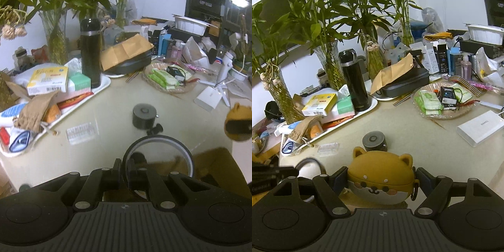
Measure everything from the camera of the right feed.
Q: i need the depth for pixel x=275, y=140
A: 741 mm
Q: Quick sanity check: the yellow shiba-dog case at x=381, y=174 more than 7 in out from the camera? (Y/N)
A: N
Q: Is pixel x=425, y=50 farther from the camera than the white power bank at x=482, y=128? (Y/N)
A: Y
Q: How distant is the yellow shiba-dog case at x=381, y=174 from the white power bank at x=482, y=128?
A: 350 mm
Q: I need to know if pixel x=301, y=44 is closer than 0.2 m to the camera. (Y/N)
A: N
